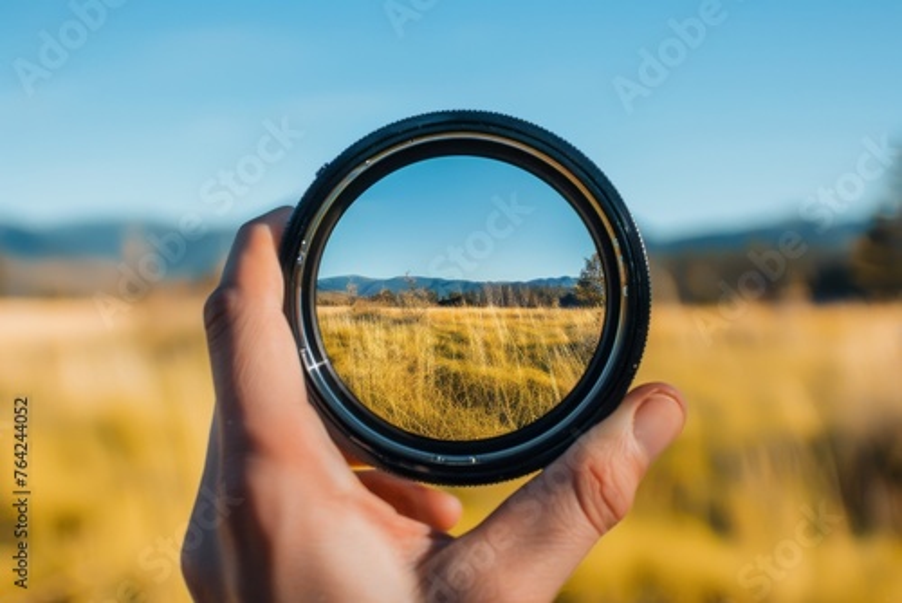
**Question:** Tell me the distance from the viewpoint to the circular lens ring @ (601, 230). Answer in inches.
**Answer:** About 16.1 inches

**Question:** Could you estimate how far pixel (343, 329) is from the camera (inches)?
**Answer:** About 16.5 inches

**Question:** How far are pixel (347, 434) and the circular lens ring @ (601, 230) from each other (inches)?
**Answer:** About 2.8 inches

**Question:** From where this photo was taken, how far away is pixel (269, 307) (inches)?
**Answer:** About 14.6 inches

